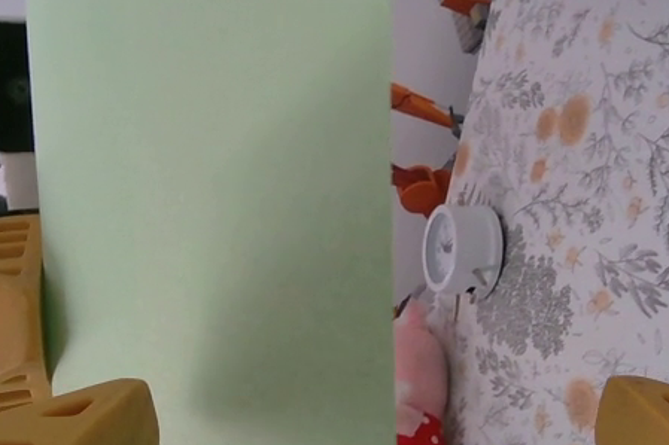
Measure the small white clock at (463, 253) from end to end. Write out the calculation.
Real span ≈ 7.8 cm
Edges: (463, 206), (463, 293)
Span in pixels = 293 − 206 = 87 px
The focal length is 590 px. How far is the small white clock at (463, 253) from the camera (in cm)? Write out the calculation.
Distance from the camera = focal length × real span / span in pixels = 590 × 7.8 / 87 = 52.9 cm
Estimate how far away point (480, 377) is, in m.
0.519
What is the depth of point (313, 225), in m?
0.096
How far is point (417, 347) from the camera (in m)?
0.577
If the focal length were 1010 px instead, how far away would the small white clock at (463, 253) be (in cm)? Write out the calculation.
Distance from the camera = focal length × real span / span in pixels = 1010 × 7.8 / 87 = 90.6 cm
